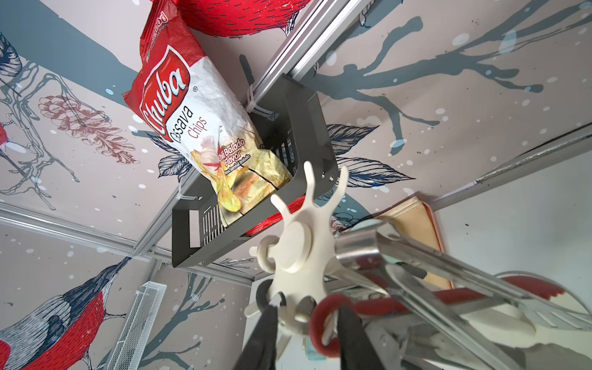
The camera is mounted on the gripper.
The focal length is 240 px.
The distance from the camera to the point at (454, 253) is 17.1 inches.
Comparing the point at (424, 141) and the point at (245, 141), the more distant object is the point at (424, 141).
Given the point at (272, 69) and the point at (73, 45), the farther one from the lens is the point at (73, 45).
